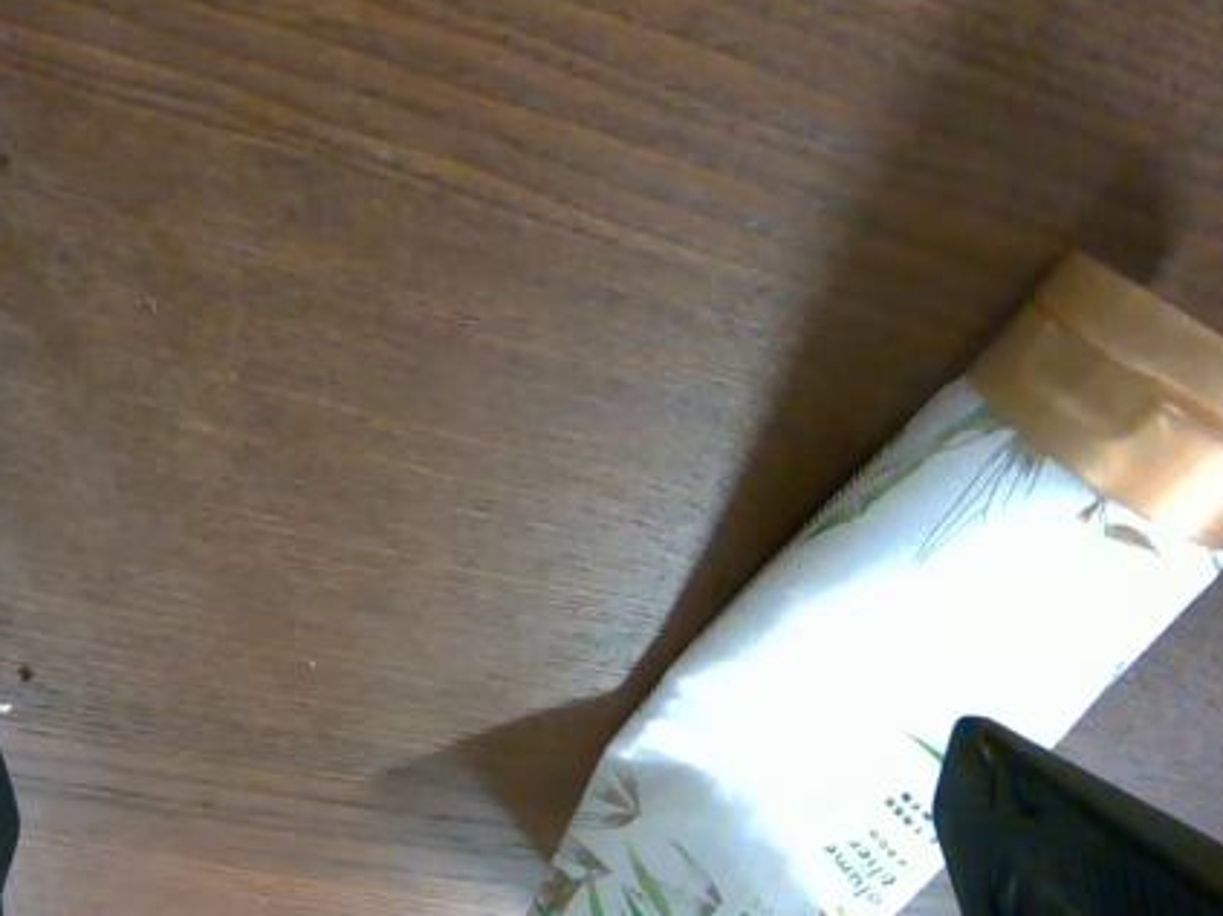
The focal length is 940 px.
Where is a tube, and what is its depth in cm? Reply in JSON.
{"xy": [972, 590], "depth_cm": 15.5}
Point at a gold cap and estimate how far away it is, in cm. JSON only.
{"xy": [1183, 426], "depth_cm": 13.4}
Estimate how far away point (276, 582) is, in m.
0.198
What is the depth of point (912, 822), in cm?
17.6
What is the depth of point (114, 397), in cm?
17.7
